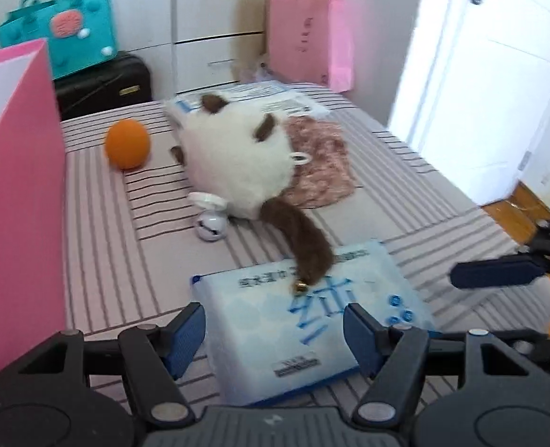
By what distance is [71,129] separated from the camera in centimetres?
31.3

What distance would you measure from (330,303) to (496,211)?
1.538 metres

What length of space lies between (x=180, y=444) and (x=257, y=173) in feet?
0.583

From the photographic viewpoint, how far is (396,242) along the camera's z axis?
246 mm

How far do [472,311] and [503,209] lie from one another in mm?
1512

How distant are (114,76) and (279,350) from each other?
85.8 centimetres

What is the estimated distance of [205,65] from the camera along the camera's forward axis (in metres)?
1.136

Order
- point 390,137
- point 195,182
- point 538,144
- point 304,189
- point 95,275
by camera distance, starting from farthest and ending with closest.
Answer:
1. point 538,144
2. point 390,137
3. point 304,189
4. point 195,182
5. point 95,275

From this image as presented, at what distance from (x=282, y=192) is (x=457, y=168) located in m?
1.062

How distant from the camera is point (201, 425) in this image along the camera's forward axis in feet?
0.179

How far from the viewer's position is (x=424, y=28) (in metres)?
0.656

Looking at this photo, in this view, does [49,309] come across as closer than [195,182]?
Yes

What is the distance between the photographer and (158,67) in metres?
1.040

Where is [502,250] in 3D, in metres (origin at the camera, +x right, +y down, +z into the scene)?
(0.194, 0.022, 0.255)

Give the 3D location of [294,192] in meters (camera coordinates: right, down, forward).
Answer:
(0.014, -0.022, 0.249)

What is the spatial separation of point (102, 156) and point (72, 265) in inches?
4.93

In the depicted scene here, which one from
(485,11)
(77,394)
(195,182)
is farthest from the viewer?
(485,11)

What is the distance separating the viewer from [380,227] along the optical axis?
25.6 cm

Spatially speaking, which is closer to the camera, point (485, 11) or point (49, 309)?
point (49, 309)

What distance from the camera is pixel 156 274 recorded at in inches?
8.00

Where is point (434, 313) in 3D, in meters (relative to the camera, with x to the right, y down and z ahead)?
(0.101, 0.057, 0.202)

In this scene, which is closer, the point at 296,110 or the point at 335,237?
the point at 335,237

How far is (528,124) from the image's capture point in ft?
3.632
